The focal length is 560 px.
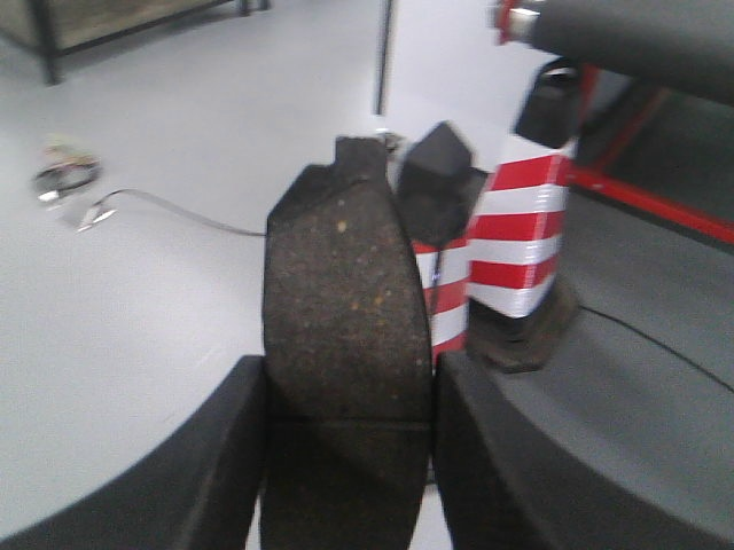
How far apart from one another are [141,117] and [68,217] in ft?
2.008

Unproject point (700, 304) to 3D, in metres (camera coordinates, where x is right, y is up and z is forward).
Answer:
(0.930, -0.142, 1.522)

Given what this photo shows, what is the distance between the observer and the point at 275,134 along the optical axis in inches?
83.33

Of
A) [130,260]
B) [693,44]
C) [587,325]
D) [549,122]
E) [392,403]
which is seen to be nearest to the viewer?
[392,403]

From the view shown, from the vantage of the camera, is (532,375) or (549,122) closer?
(549,122)

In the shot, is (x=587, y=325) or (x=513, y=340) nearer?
(x=513, y=340)

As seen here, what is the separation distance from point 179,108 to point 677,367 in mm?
1897

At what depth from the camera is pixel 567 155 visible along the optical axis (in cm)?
114.0

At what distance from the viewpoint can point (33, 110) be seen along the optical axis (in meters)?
2.176

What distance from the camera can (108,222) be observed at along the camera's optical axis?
5.580 feet

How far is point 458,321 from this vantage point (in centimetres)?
107.1

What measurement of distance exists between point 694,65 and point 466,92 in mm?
873

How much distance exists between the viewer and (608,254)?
5.459 ft

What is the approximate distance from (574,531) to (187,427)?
0.216 feet

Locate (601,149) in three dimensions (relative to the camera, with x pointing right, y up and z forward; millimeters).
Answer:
(834, 342, 1903)

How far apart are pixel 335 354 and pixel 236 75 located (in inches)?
99.24

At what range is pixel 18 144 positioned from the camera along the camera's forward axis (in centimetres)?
199.4

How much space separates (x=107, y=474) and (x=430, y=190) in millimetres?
865

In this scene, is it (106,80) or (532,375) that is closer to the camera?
(532,375)

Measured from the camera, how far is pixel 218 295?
1.497 metres

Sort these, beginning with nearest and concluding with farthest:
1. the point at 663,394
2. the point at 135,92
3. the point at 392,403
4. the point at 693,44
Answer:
1. the point at 392,403
2. the point at 693,44
3. the point at 663,394
4. the point at 135,92

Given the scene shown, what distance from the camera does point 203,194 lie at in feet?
5.978

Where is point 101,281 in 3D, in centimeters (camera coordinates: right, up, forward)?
(-67.3, -8.0, 151.9)
